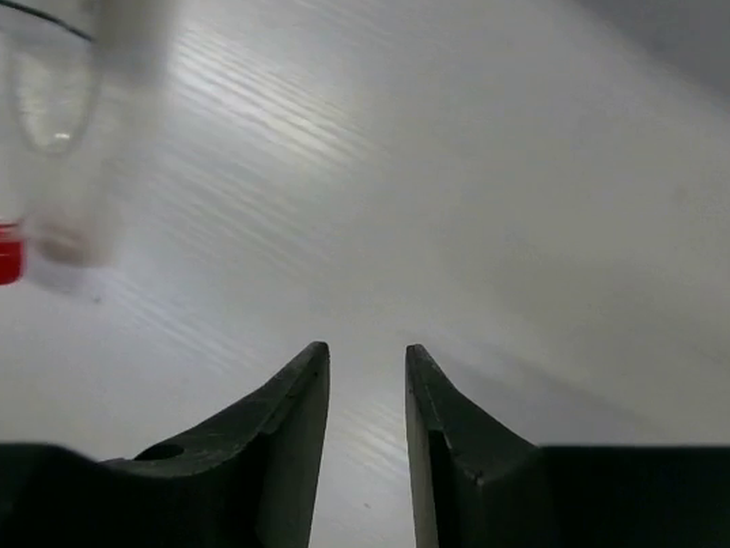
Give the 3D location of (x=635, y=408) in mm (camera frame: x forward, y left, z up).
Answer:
(221, -116, -58)

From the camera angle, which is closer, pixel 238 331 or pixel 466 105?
pixel 466 105

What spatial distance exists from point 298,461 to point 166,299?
14.6 centimetres

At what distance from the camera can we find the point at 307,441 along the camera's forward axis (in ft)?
0.44

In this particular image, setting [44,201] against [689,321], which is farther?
[44,201]

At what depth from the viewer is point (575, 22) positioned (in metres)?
0.21

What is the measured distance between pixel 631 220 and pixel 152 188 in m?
0.20

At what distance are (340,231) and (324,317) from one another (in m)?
0.04

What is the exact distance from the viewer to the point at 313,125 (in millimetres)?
224

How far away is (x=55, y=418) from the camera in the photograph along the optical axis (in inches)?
10.04

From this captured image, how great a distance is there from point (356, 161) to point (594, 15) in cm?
10.9

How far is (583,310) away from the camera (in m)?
0.22

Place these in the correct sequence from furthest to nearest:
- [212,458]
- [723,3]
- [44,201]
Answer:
[44,201]
[723,3]
[212,458]

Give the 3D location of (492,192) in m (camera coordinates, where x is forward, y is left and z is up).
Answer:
(0.218, -0.052, 0.033)

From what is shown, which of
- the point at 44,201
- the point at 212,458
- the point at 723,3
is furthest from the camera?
the point at 44,201

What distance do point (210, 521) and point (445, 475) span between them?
0.03 meters

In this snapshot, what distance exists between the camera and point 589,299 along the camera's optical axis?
21.8 cm

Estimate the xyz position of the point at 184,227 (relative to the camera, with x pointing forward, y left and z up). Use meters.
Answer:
(0.236, 0.079, 0.020)

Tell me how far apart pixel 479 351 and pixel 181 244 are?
138 mm

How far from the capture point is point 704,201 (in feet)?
0.68

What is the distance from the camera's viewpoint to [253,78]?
224 millimetres

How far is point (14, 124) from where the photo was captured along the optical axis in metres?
0.24

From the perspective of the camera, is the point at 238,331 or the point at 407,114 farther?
the point at 238,331
